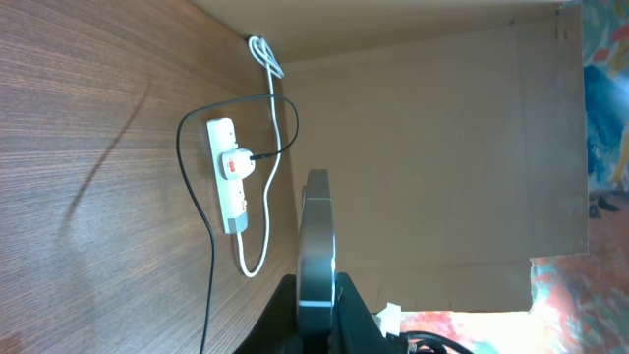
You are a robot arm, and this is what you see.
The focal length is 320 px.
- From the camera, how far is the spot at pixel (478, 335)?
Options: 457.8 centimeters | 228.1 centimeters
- 228.1 centimeters
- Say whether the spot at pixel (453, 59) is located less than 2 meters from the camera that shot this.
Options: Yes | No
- Yes
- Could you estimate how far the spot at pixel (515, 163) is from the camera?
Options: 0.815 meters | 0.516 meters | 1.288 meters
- 0.815 meters
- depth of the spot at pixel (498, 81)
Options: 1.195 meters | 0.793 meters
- 0.793 meters
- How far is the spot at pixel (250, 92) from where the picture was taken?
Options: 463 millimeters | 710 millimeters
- 710 millimeters
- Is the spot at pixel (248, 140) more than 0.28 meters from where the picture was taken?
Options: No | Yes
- Yes
